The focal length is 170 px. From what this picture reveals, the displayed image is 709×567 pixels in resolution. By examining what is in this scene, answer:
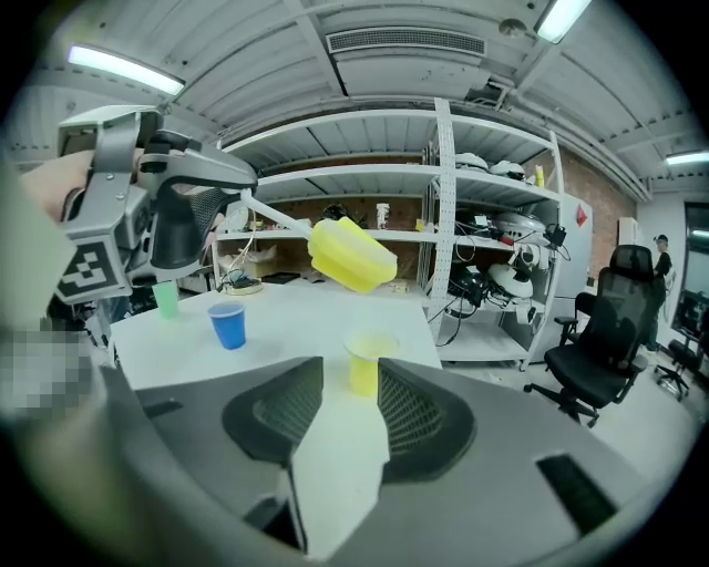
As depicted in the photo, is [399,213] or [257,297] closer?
[257,297]

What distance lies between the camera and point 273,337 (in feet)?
1.08

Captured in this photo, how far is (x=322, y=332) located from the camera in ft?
1.20

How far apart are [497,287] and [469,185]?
0.79 meters

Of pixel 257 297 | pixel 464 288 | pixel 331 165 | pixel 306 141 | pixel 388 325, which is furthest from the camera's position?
pixel 331 165

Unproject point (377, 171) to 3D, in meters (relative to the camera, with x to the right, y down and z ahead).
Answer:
(0.150, -0.680, 0.942)

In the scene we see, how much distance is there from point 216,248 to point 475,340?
8.755 feet

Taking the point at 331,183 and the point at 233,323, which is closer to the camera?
the point at 233,323

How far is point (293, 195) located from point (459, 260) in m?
1.74

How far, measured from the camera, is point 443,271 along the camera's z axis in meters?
1.00

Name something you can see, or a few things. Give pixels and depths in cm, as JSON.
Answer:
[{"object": "table", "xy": [278, 316], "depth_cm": 43.0}, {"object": "yellow cup", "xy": [366, 364], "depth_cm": 18.3}]

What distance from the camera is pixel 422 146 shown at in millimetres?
1245

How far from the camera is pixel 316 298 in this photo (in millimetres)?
589

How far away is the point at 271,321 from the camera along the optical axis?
39.6 cm

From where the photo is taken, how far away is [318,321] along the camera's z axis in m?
0.42

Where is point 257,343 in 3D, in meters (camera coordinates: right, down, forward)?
(-0.192, 0.131, 0.297)

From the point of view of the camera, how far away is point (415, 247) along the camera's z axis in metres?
1.62

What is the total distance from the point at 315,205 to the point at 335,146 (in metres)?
0.65
